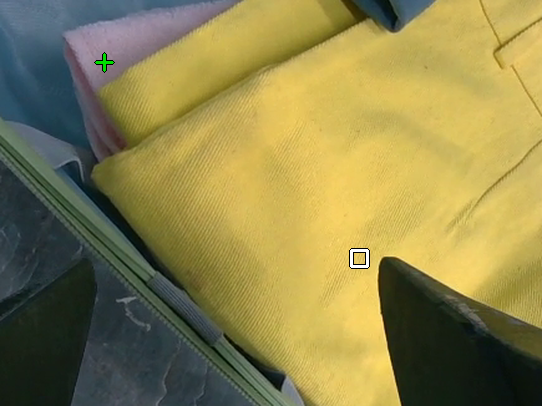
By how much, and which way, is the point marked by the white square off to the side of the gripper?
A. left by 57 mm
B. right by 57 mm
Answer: B
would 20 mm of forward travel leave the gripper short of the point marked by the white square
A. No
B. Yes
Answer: B
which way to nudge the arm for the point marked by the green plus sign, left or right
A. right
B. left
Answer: B
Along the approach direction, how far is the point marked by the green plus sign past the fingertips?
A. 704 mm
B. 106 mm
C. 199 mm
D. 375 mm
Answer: B
